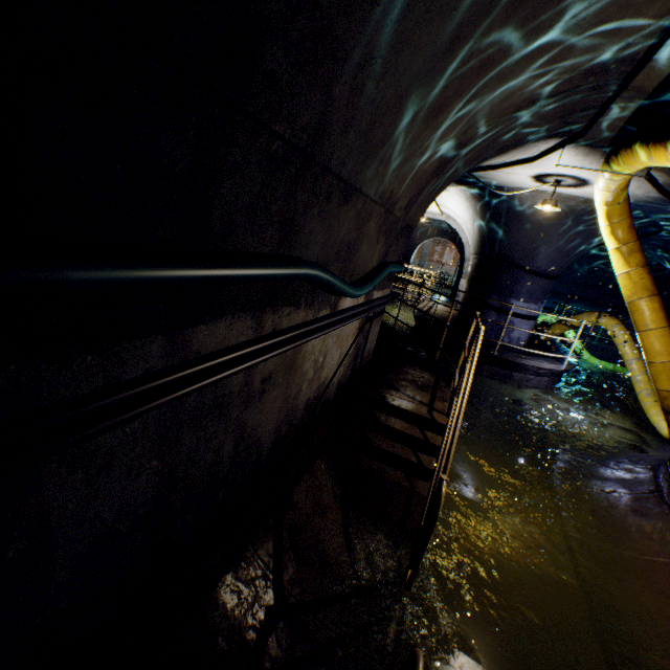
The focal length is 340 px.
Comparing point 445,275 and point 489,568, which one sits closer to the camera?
point 489,568

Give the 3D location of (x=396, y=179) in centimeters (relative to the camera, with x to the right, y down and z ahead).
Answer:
(58, -146, 315)

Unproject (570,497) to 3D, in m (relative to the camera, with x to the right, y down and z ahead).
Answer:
(3.31, 2.29, 4.72)

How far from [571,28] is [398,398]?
150 inches

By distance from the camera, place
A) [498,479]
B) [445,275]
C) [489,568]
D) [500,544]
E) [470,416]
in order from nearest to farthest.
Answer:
[489,568], [500,544], [498,479], [470,416], [445,275]

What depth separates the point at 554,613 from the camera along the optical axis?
124 inches

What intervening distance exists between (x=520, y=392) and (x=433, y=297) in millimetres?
9127

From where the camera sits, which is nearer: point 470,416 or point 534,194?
point 470,416

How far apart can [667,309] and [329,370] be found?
1835 cm

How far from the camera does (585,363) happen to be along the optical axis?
557 inches

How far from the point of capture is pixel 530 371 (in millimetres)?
8664

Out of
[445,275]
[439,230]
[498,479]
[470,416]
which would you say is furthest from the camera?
[445,275]

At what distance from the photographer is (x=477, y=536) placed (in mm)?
3838

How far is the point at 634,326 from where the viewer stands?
5469mm

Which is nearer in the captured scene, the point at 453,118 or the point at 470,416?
the point at 453,118

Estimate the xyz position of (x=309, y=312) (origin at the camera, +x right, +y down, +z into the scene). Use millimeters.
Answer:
(-208, -183, 2721)

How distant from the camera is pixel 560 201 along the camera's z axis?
7.52m

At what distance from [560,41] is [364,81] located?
1.92 meters

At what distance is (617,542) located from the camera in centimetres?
400

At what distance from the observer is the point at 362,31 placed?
4.93 ft

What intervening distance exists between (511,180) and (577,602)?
277 inches

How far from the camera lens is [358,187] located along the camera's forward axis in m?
2.56

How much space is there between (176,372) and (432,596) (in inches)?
124
